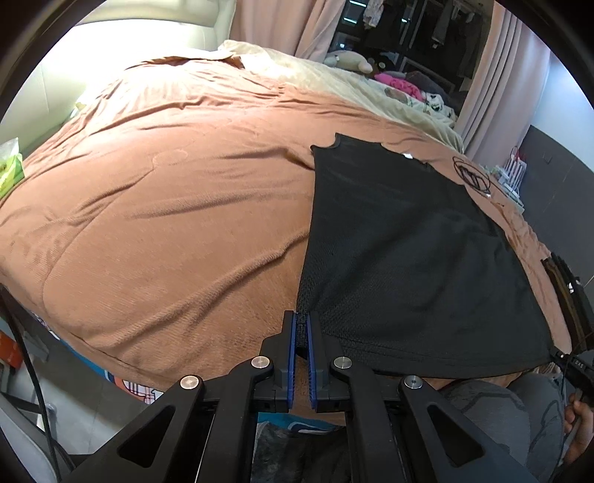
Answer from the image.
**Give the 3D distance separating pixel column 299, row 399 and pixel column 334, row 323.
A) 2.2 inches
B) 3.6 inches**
A)

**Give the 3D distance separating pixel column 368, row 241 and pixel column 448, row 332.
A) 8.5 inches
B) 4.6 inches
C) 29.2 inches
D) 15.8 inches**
B)

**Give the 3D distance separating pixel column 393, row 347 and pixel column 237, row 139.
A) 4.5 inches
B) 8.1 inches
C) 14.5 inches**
C)

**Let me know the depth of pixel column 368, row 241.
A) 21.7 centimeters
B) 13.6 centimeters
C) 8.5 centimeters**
A)

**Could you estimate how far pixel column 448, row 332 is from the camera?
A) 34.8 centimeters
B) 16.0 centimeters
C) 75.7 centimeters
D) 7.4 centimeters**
B)

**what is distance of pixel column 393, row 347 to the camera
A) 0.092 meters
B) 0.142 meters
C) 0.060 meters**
B)

